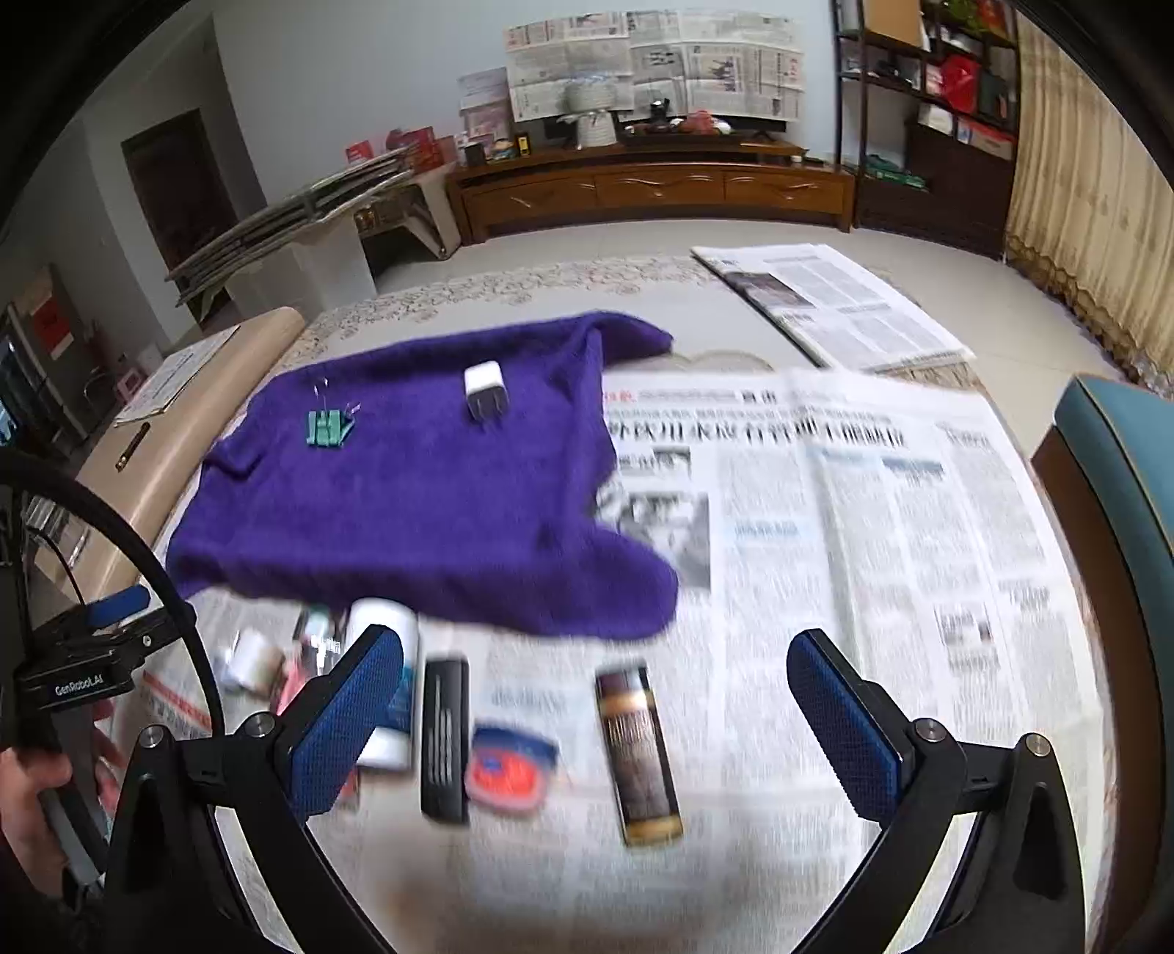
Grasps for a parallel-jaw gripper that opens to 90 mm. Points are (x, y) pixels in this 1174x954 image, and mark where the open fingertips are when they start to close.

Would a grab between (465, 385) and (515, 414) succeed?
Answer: Yes

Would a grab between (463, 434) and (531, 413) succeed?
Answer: No

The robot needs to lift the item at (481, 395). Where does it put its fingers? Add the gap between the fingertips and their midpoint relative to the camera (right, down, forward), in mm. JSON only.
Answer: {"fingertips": [[459, 409], [522, 389]], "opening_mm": 47, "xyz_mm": [-75, -72, 308]}

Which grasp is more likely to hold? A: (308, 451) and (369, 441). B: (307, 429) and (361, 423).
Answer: B

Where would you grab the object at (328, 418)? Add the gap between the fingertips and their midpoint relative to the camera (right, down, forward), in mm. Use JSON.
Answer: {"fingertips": [[303, 439], [357, 423]], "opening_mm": 59, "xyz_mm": [-218, -57, 322]}

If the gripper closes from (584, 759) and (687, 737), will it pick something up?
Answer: Yes

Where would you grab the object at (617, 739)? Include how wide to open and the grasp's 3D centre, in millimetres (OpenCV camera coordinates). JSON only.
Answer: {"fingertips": [[598, 663], [670, 851]], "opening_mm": 90, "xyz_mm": [15, 104, 165]}

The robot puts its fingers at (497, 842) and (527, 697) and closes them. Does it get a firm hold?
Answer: Yes

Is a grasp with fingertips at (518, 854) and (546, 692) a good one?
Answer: Yes

